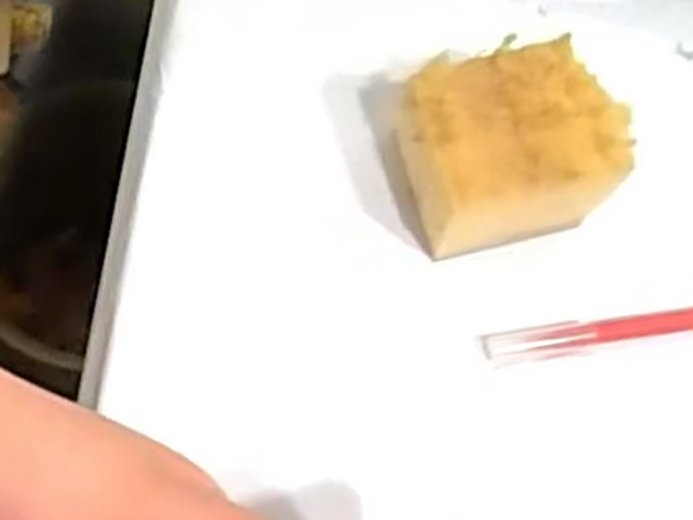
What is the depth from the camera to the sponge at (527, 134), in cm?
38.9
